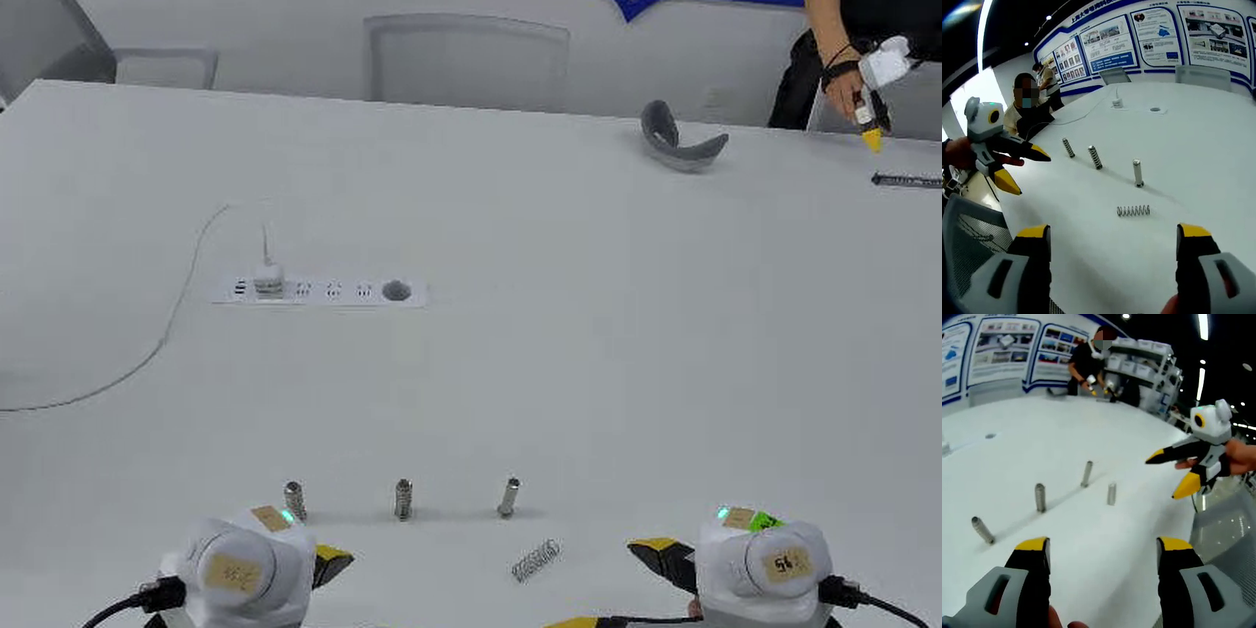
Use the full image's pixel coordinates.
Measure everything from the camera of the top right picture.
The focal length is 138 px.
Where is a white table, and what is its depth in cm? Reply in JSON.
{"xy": [1216, 144], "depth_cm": 27.8}
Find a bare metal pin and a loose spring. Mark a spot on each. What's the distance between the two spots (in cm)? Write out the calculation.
Bare metal pin: at (1137, 173), depth ≈ 22.4 cm
Loose spring: at (1133, 211), depth ≈ 21.1 cm
Difference in the image plane ≈ 6.0 cm
Depth difference = 22.4 - 21.1 = 1.3 cm
Distance = √(difference in the image plane² + depth difference²) = √(6.0² + 1.3²) = 6.1 cm
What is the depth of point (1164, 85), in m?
0.802
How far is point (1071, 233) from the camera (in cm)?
20.1
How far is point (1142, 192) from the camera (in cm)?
23.5
